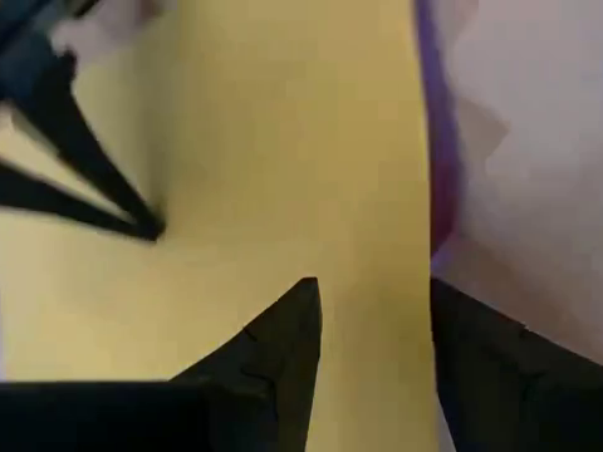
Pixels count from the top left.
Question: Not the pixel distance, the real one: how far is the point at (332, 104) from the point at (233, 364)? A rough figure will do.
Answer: approximately 107 mm

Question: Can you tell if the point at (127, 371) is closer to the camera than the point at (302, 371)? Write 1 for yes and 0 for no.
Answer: 0

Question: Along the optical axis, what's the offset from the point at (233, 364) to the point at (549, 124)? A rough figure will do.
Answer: approximately 44 mm

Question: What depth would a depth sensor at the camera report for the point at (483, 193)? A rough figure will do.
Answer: approximately 116 mm

